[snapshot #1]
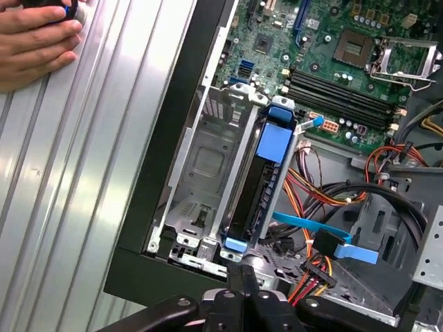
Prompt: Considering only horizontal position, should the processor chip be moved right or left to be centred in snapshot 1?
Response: Left

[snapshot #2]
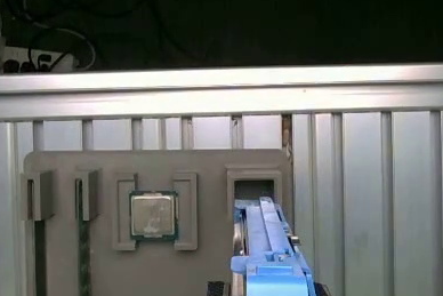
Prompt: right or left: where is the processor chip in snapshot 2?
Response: Left

